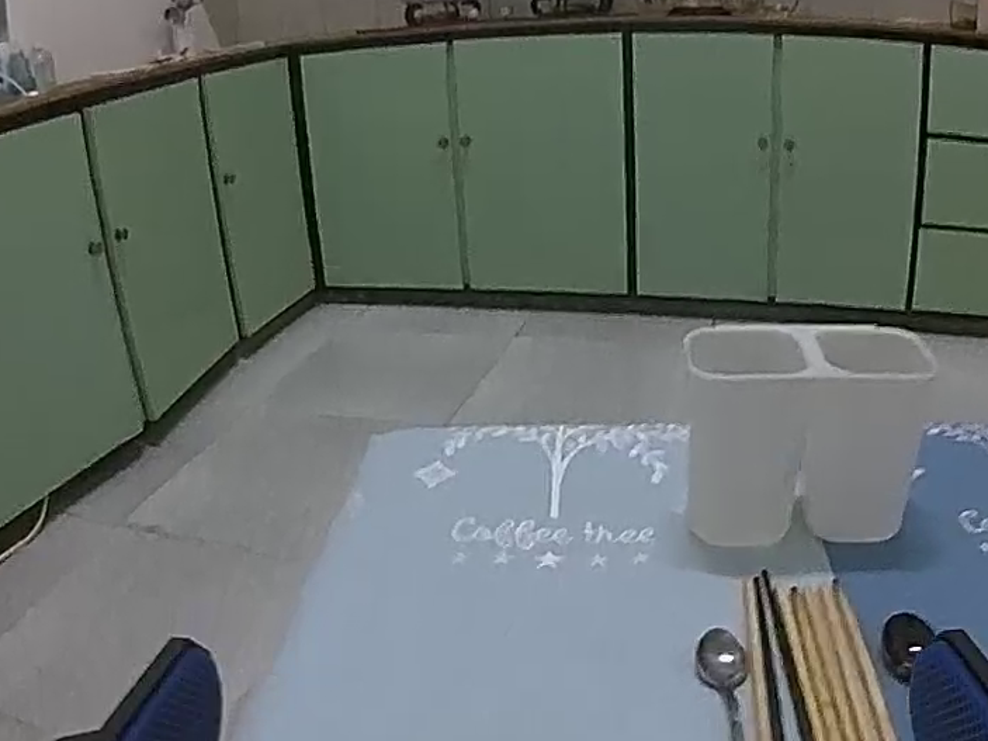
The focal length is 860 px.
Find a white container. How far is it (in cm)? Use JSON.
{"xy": [732, 378], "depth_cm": 48.0}
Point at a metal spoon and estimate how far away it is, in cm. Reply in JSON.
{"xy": [724, 664], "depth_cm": 43.5}
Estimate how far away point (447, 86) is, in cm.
215.8
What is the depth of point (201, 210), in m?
1.90
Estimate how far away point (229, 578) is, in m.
1.34
